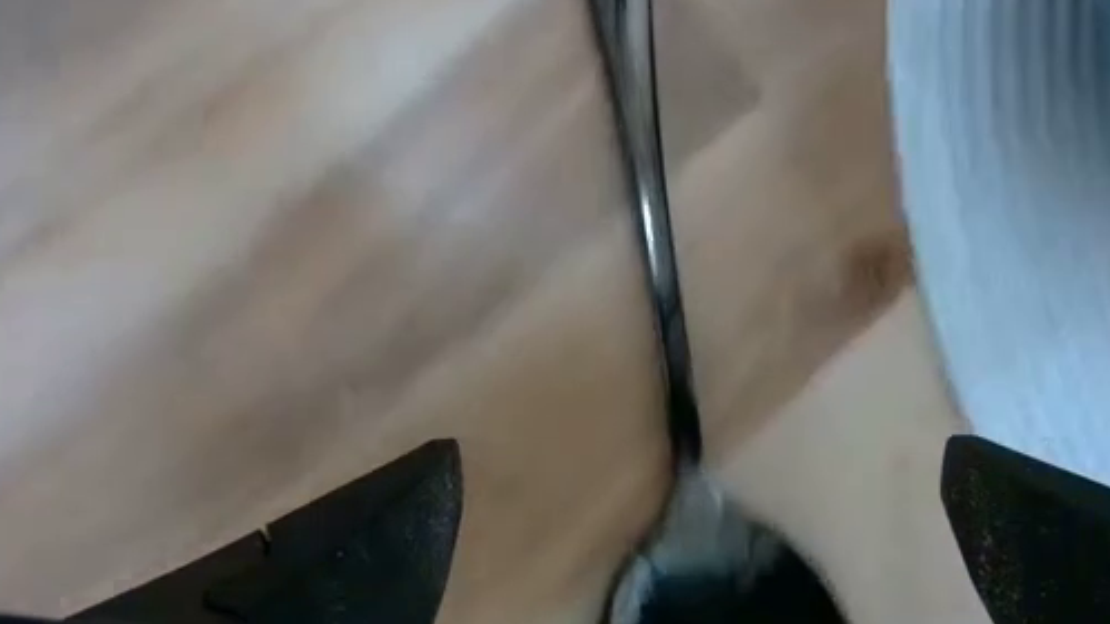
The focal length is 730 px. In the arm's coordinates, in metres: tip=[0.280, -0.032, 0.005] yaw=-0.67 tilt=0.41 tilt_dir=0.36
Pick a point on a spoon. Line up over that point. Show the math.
Spoon: pixel (683, 422)
Going straight down, the gripper lands at: (677, 457)
Gap right in the image ≈ 0.001 m
Gap up in the image ≈ 0.006 m
Image right, in the arm's axes = (cos(yaw), sin(yaw)) = (cos(-0.67), sin(-0.67)) = (0.784, -0.621)
Image up, in the arm's axes = (-sin(yaw), cos(yaw)) = (0.621, 0.784)
Move = gap right × image right + gap up × image up = 0.001 × (0.784, -0.621) + 0.006 × (0.621, 0.784) = (0.005, 0.004) m
Target = tip + move = (0.280, -0.032) + (0.005, 0.004) = (0.285, -0.028) m
Distance to move = √(0.005² + 0.004²) = 0.006 m
Lined up before the move (within 0.02 m)? 0.006 < 0.02, so yes
